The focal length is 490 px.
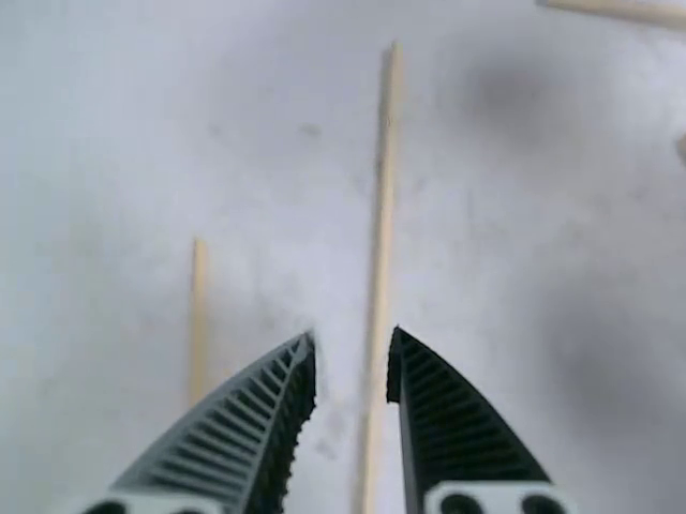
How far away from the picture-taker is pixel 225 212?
19.3 centimetres

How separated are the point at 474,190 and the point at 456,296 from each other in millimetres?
39

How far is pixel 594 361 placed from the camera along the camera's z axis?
6.72 inches

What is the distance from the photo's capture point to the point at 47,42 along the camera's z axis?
21.2 cm

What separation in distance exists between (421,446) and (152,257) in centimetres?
14.1

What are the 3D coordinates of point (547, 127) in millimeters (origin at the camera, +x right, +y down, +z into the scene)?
(77, -44, 177)

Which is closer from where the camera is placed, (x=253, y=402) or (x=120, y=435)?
(x=253, y=402)

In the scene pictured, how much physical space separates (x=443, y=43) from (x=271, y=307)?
0.391 feet

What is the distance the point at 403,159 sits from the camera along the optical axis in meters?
0.183

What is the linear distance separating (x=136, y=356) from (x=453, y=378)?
0.134 meters

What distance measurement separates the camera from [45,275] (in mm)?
203

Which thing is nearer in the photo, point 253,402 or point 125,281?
point 253,402

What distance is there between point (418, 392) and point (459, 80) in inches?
4.87

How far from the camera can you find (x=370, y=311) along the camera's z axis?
18.1cm

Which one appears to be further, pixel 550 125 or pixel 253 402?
pixel 550 125

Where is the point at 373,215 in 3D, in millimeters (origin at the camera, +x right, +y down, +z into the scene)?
(15, -13, 184)

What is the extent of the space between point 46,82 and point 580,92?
0.216 m

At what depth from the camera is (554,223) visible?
0.174m

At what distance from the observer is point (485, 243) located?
177mm

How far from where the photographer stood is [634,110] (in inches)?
6.82

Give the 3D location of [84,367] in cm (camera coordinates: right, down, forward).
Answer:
(-10.0, 4.7, 19.7)
